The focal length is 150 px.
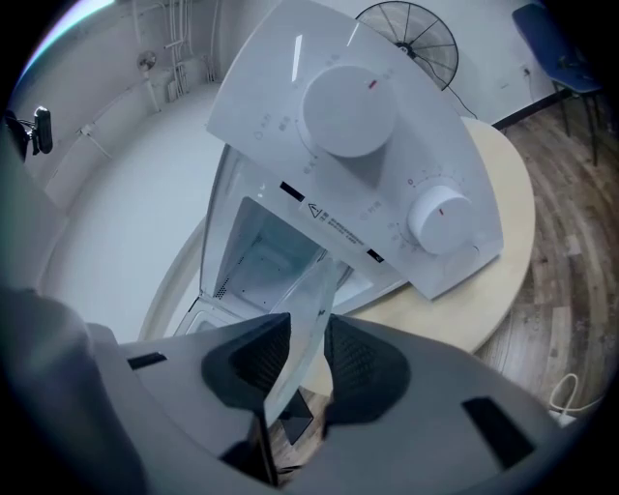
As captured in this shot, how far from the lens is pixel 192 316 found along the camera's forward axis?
24.3 centimetres

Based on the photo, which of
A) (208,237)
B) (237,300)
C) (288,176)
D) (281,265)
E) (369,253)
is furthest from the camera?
(281,265)

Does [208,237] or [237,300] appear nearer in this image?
[208,237]

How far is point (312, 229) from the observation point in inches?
5.43

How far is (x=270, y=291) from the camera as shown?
0.411 metres

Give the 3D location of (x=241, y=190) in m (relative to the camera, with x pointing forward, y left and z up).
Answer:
(0.124, 0.064, 0.048)

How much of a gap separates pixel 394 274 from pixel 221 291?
0.356 m

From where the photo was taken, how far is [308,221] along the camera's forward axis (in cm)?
13.3

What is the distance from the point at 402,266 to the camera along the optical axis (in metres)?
0.114

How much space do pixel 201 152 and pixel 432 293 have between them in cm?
173.2

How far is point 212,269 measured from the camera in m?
0.209

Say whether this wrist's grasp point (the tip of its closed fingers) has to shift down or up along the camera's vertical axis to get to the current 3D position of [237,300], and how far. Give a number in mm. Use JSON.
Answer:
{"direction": "down", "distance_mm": 88}

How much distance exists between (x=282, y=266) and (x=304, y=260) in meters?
0.077

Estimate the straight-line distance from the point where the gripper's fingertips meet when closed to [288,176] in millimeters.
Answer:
99

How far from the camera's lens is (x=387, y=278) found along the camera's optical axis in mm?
160

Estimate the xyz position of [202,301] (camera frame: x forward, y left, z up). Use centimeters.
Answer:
(27.2, 24.4, -13.3)

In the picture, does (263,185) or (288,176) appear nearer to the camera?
(288,176)

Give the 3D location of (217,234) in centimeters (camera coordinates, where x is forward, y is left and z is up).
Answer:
(16.0, 11.4, 1.0)

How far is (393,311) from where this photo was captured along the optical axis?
181 mm

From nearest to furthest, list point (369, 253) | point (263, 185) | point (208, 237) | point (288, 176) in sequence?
point (288, 176) < point (263, 185) < point (369, 253) < point (208, 237)

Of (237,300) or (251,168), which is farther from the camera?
(237,300)

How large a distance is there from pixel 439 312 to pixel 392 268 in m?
0.083

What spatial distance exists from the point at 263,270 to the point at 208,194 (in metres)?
1.036

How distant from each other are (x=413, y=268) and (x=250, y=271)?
1.324 feet

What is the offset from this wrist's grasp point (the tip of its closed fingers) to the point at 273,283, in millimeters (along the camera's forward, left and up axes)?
(328, 109, -75)

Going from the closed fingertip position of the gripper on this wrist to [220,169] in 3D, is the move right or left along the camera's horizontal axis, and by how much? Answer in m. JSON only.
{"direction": "left", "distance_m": 0.075}

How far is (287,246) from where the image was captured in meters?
0.498
